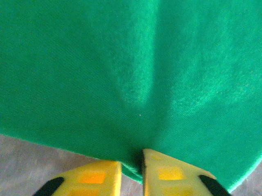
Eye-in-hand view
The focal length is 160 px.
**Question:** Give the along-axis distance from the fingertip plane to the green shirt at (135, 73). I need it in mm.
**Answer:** 15 mm

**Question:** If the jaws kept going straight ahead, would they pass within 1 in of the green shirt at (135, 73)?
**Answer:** nope

